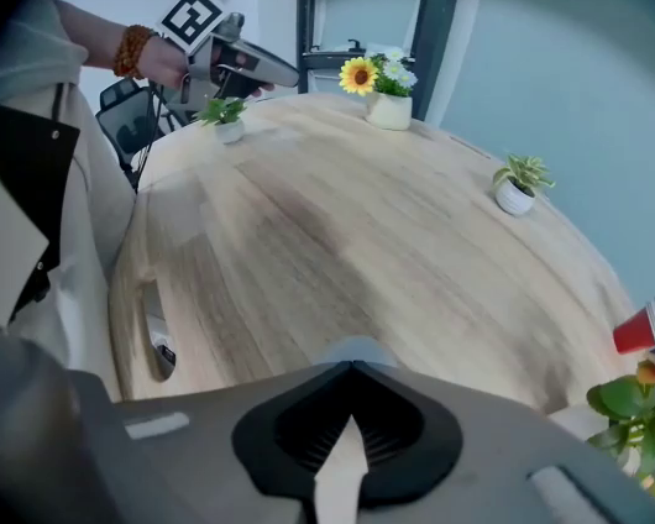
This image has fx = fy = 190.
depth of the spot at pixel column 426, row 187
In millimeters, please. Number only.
231
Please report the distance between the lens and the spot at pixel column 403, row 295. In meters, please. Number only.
0.142
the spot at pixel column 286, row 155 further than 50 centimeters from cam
no
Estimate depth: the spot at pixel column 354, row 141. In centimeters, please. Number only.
31.5
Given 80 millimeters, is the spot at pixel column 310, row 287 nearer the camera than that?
no
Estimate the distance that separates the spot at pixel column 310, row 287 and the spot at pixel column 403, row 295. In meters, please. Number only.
0.076
